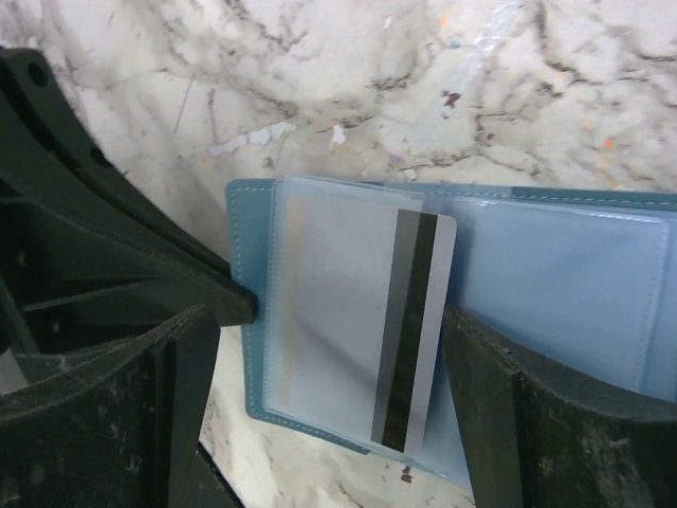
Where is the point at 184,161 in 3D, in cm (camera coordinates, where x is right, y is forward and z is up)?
(-7.8, 23.3, 4.7)

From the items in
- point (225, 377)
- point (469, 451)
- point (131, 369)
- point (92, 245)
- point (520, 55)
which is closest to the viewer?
point (131, 369)

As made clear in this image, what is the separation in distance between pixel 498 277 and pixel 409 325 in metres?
0.032

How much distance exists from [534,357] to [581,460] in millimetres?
37

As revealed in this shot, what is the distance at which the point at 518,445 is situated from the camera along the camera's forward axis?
0.082 meters

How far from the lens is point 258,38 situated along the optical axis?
198 mm

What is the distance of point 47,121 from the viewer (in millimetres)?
154

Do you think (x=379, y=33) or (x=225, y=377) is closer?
(x=379, y=33)

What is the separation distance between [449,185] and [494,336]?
63 millimetres

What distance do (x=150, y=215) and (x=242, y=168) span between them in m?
0.053

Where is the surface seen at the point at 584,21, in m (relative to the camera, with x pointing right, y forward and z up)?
(0.070, 0.129, 0.066)

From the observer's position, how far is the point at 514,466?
0.084 metres

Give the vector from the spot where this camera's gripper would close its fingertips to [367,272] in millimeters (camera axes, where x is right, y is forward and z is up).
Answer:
(13, 5, 14)

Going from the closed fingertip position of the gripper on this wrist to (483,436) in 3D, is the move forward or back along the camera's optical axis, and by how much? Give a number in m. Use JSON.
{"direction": "back", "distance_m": 0.046}

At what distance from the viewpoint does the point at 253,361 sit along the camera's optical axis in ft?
0.616

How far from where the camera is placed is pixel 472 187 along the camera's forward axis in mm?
151

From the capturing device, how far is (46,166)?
146mm

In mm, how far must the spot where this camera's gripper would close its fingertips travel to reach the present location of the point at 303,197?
42

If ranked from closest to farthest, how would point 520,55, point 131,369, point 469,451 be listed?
1. point 131,369
2. point 469,451
3. point 520,55

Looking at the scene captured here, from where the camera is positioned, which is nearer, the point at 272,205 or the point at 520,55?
the point at 520,55

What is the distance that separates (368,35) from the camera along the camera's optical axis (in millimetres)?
168

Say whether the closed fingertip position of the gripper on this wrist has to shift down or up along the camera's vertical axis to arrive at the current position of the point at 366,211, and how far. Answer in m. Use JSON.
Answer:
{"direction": "up", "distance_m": 0.034}

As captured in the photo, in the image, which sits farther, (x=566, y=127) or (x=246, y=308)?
(x=246, y=308)

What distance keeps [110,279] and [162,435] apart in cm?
8.2

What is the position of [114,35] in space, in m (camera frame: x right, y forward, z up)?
(-0.126, 0.259, 0.123)

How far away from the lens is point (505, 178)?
0.145 meters

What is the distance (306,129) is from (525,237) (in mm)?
98
